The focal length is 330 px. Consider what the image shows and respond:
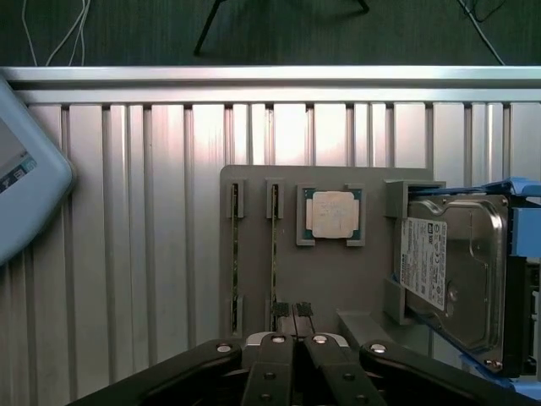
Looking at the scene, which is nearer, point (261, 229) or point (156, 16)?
point (261, 229)

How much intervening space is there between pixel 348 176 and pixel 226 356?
10.03 inches

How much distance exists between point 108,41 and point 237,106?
107.2 cm

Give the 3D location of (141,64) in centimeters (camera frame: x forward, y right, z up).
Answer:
(113.2, -43.8, 48.8)

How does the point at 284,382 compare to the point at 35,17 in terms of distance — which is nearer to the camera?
the point at 284,382

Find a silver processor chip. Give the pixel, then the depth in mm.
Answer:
(331, 214), 307 mm

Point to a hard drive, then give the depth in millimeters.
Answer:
(448, 271), 223 millimeters

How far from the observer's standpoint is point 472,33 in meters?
1.156

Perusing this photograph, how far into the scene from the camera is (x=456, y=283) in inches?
8.46

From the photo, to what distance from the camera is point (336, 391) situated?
0.248ft

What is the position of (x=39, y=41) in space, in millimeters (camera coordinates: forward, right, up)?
(1142, -798, 576)

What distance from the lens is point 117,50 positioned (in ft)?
3.718

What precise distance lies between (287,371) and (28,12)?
1.532m

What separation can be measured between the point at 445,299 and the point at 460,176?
158 mm

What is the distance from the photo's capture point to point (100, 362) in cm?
32.7

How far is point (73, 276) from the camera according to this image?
32.7 cm

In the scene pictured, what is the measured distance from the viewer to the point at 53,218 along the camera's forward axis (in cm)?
32.2

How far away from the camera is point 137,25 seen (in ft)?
3.723

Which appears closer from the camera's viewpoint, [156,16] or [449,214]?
[449,214]
